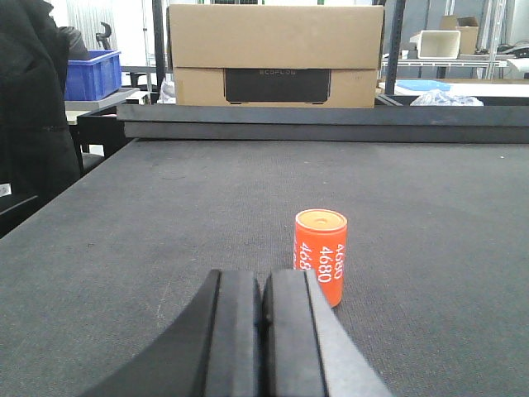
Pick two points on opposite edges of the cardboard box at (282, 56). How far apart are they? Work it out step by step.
Physical span ~ 46.7 cm
Edge pixels: (169, 55), (380, 57)
Span in pixels = sqrt((380 - 169)**2 + (57 - 55)**2) = 211 px
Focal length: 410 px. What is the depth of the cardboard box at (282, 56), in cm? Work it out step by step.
Depth = focal length * physical span / span in pixels = 410 * 46.7 / 211 = 90.7 cm
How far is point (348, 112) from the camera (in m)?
0.89
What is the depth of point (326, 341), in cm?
8.0
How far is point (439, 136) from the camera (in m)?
0.92
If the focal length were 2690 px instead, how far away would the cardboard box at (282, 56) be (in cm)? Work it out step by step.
Depth = focal length * physical span / span in pixels = 2690 * 46.7 / 211 = 595.4 cm
